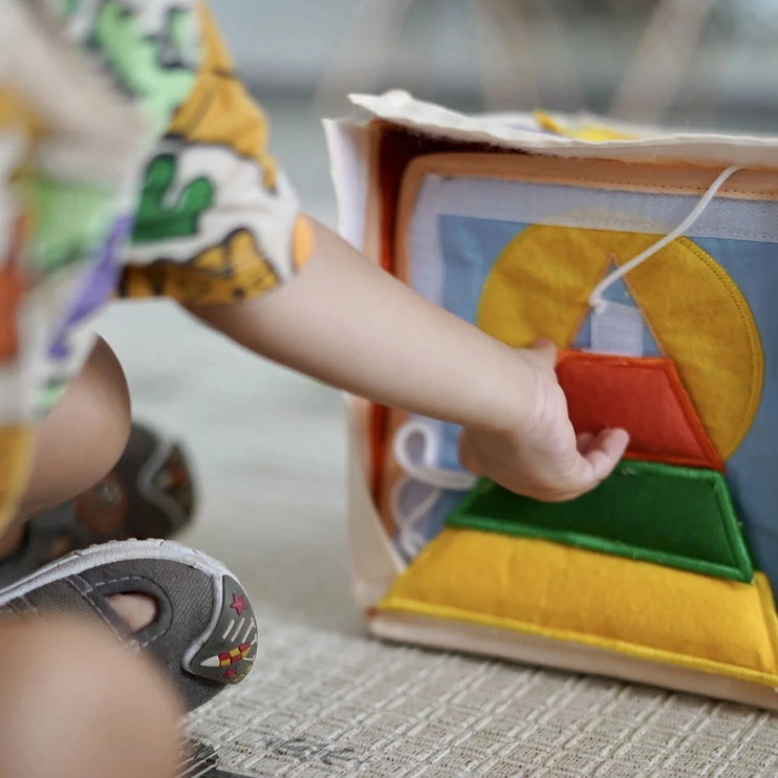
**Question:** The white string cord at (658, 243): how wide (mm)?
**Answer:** 4mm

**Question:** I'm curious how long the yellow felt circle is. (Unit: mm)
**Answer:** 125mm

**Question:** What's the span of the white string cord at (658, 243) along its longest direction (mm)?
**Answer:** 89mm

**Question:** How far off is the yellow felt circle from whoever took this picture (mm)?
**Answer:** 797mm

